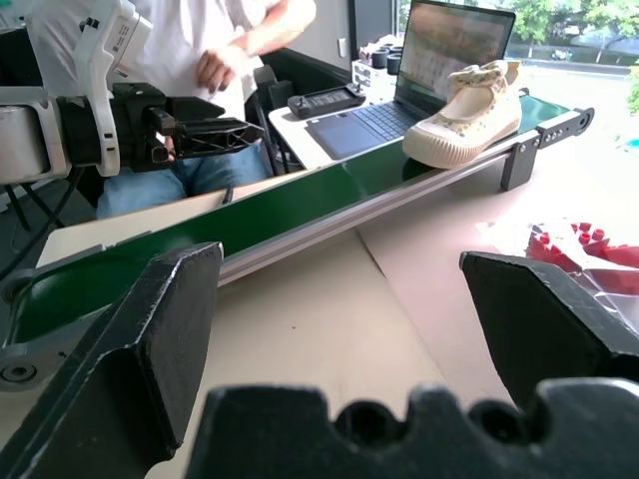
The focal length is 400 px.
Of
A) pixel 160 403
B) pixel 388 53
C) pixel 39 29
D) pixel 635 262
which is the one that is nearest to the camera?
pixel 160 403

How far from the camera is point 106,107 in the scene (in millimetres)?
277

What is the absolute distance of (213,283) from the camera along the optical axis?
9.6cm

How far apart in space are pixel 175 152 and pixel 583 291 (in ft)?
0.999

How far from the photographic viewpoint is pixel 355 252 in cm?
40.8

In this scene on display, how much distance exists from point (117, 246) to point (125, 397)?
0.306 meters

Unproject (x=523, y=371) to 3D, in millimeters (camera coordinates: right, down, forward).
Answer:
(40, 25, 74)

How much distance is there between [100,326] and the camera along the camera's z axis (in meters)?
0.061

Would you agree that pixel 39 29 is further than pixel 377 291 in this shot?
Yes

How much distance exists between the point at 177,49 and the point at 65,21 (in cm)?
20.8

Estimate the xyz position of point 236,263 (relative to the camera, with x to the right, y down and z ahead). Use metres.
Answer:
(-0.066, 0.020, 0.336)

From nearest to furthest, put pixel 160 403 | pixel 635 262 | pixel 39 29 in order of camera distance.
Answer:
pixel 160 403 < pixel 635 262 < pixel 39 29

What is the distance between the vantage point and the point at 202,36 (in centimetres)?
84.6

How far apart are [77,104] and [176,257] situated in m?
0.264

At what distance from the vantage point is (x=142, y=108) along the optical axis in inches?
11.65

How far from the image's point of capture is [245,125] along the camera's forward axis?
1.161ft

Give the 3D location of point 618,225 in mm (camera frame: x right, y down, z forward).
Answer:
(292, -15, 373)

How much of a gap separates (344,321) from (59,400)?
304 mm

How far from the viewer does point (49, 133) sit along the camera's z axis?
267 mm

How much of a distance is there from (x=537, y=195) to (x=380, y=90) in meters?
0.760

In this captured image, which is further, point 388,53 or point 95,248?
point 388,53

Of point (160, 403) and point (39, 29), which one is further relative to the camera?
point (39, 29)

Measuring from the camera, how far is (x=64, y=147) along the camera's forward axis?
280 millimetres
